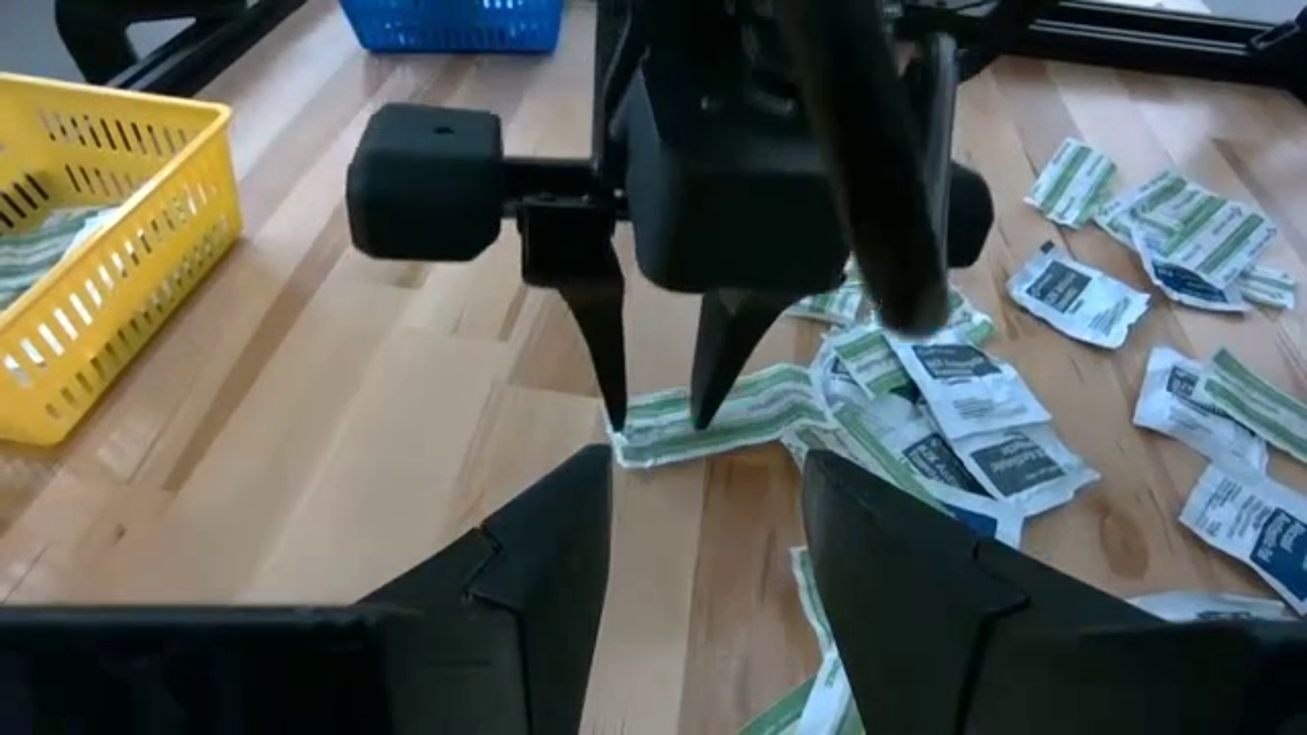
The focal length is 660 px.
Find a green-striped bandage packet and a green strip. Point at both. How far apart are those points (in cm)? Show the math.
Green-striped bandage packet: pixel (1069, 192), depth ≈ 37.8 cm
Green strip: pixel (1236, 241), depth ≈ 35.6 cm
Difference in the image plane ≈ 8.5 cm
Depth difference = 37.8 - 35.6 = 2.2 cm
Total distance = √(difference in the image plane² + depth difference²) = √(8.5² + 2.2²) = 8.8 cm
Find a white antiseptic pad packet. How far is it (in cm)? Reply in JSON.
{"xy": [1091, 307], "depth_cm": 31.4}
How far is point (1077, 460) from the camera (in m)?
0.255
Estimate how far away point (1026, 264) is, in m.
0.331
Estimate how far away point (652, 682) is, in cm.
19.7
